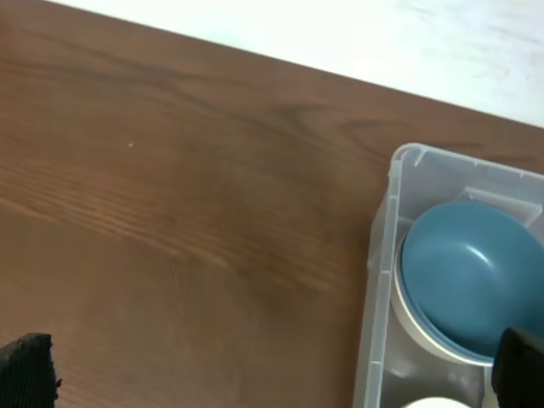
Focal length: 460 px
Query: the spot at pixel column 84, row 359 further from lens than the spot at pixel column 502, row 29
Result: No.
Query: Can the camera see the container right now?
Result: Yes.
